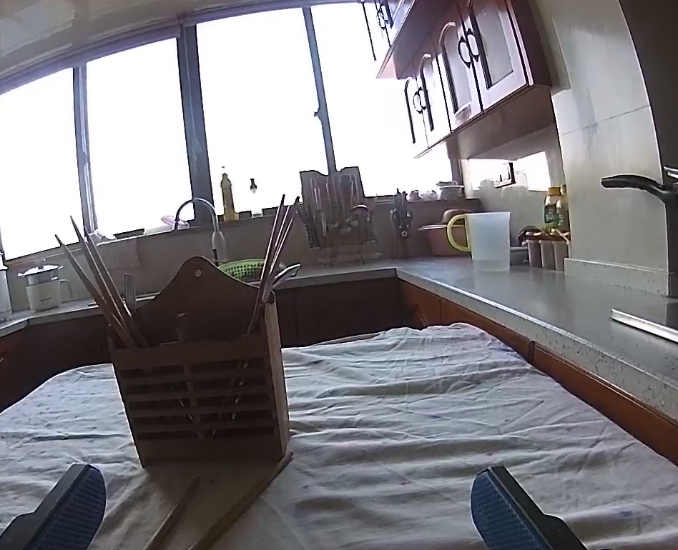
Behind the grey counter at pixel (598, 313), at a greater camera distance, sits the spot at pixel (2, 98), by 1437 millimetres.
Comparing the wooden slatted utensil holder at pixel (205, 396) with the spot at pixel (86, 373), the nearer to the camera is the wooden slatted utensil holder at pixel (205, 396).
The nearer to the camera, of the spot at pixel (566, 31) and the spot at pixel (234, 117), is the spot at pixel (566, 31).
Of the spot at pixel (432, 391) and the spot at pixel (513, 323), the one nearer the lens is the spot at pixel (432, 391).
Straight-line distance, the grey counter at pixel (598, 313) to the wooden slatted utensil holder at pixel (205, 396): 533 millimetres.
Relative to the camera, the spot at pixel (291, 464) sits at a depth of 354 millimetres.
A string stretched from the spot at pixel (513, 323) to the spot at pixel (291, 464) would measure 419 millimetres.
